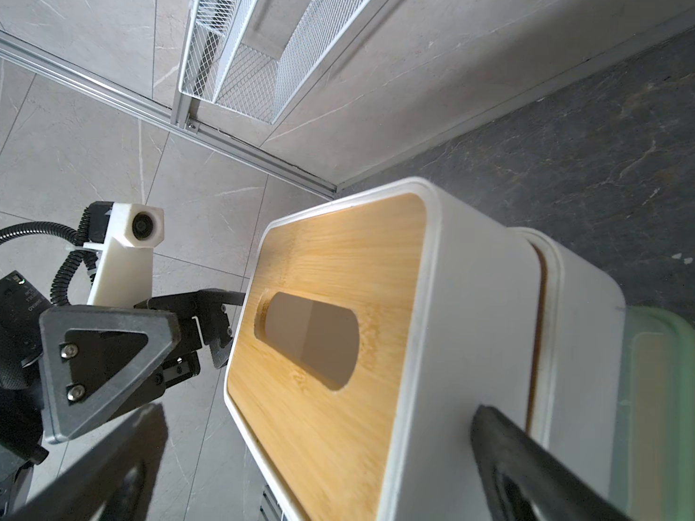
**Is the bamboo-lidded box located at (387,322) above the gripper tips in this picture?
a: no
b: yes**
b

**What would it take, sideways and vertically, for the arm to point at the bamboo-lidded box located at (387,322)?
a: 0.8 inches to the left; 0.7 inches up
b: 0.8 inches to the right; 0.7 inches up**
b

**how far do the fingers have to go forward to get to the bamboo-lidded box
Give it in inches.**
0.7 inches.

